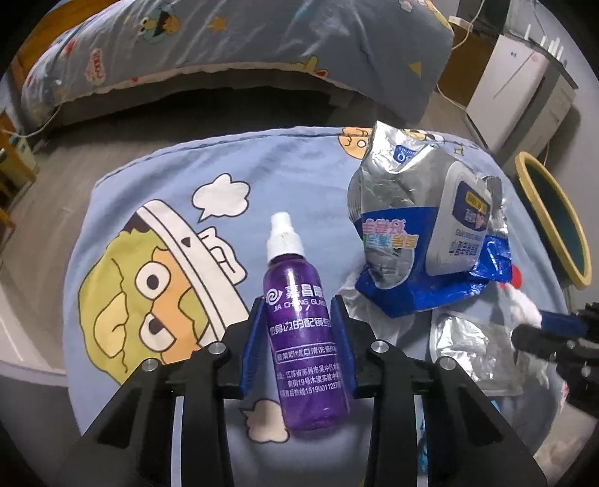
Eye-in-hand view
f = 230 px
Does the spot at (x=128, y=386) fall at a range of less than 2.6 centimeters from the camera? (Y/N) N
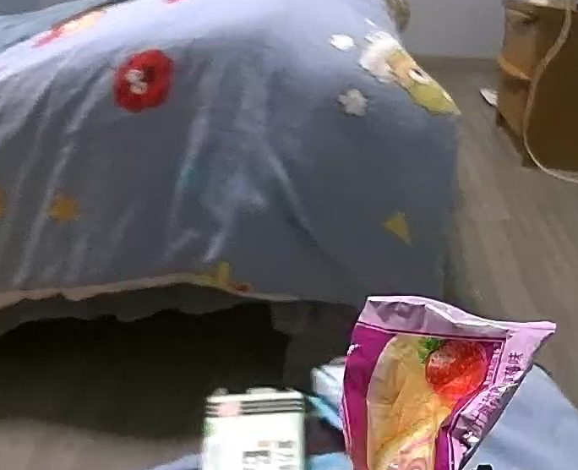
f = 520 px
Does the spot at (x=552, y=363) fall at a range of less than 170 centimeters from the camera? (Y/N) Y
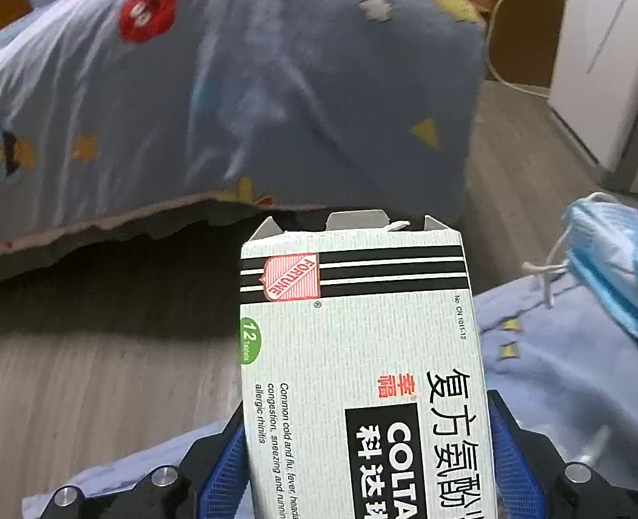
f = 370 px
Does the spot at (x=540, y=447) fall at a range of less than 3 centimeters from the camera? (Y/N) N
